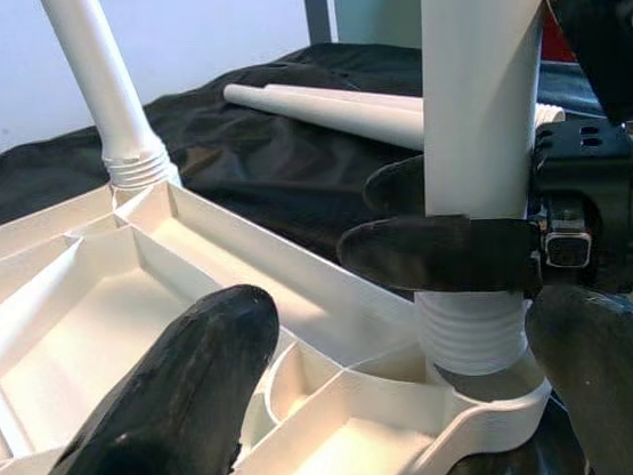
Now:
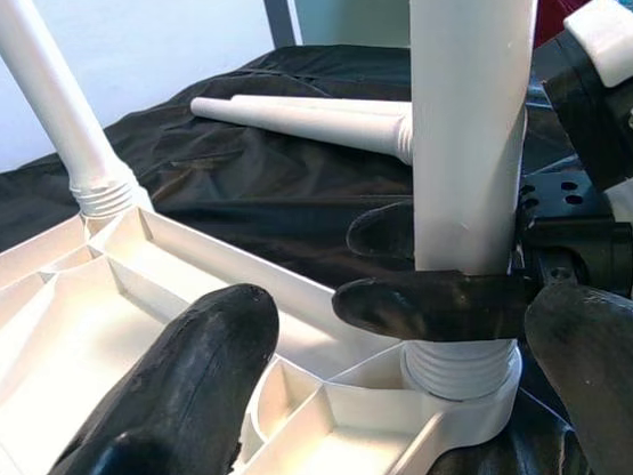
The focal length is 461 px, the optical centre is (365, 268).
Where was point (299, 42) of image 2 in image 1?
[335, 40]
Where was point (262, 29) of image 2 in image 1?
[300, 26]
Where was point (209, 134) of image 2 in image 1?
[240, 119]
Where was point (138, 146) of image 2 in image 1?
[169, 127]
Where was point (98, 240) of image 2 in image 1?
[125, 210]
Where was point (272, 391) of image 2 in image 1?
[287, 373]
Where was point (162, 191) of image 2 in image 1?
[190, 168]
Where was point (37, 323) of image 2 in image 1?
[56, 286]
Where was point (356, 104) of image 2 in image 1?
[391, 100]
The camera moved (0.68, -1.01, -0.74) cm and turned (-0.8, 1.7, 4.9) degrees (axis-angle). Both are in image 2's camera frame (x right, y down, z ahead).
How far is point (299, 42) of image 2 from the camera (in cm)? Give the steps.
In image 1: (335, 40)
Lens distortion: small
Corrected for the turn = (335, 40) rotated by (0.8, -1.7, -4.9) degrees = (301, 35)
Shift in y = 35 - 42 = -7 px, too small to triangulate
Depth by eye ≈ 94.4 cm
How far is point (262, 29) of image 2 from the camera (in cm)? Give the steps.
In image 1: (300, 26)
Lens distortion: small
Corrected for the turn = (300, 26) rotated by (0.8, -1.7, -4.9) degrees = (264, 24)
Shift in y = 24 - 29 = -5 px, too small to triangulate
Depth by eye ≈ 87.1 cm
